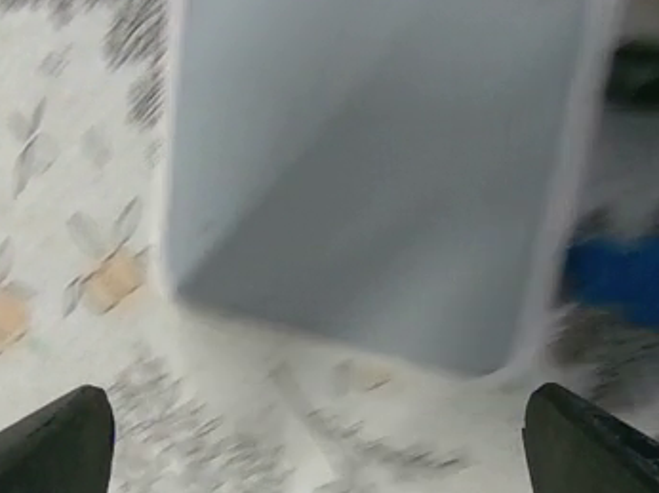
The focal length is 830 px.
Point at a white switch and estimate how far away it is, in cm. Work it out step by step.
Location: (383, 82)
Edge pixels: (169, 82), (597, 107)
Apparent size = √((597 - 169)² + (107 - 82)²) = 429 px
Actual size ≈ 6.9 cm
Depth = focal length · actual size / apparent size = 830 · 6.9 / 429 = 13.3 cm
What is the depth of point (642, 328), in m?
0.14
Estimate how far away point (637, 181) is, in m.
0.14
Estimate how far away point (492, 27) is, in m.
0.12
